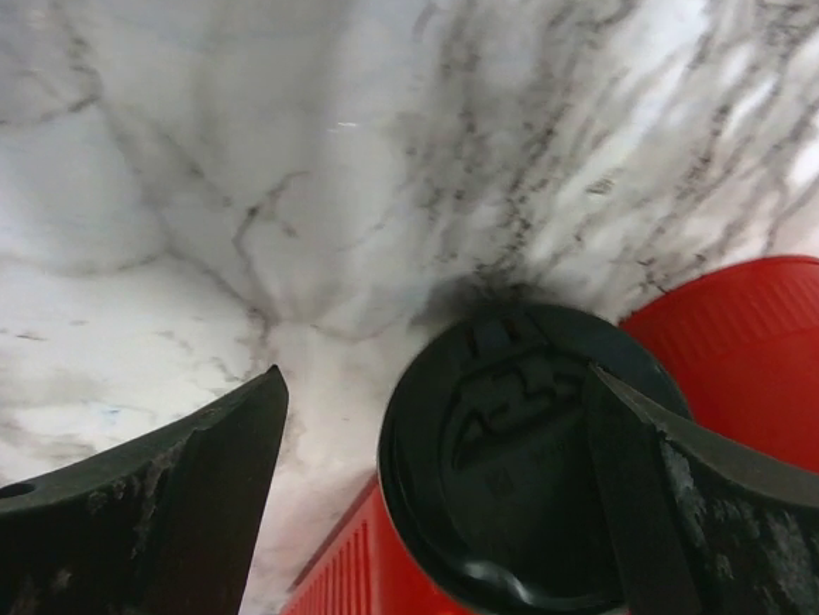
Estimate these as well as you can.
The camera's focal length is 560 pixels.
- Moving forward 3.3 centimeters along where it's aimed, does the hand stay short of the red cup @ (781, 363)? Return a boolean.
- false
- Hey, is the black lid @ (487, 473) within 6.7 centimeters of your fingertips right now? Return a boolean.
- true
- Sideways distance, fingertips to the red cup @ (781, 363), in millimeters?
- 108 millimeters right or so.
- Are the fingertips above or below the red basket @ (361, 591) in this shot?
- The fingertips appear above the red basket @ (361, 591) in the shot.
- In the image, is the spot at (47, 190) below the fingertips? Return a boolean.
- False.
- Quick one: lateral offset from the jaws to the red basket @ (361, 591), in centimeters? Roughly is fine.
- Estimate: 4 centimeters left.
